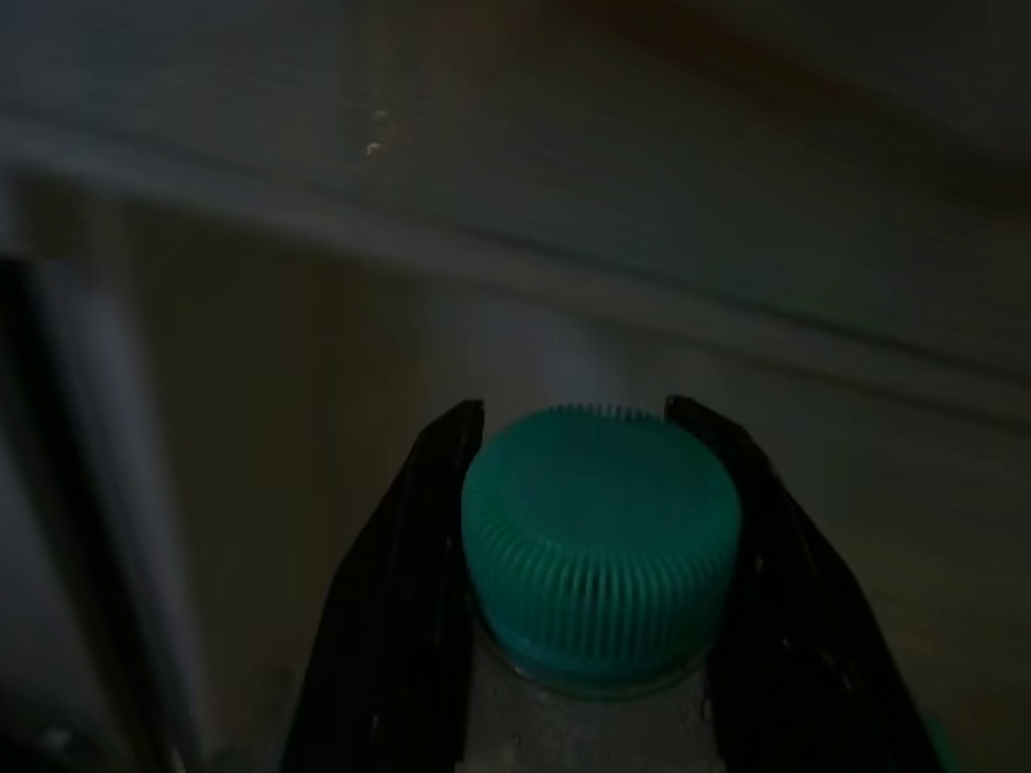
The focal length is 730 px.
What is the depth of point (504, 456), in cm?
7.6
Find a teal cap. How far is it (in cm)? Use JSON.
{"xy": [600, 519], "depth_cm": 6.9}
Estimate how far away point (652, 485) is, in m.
0.07
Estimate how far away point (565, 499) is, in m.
0.07
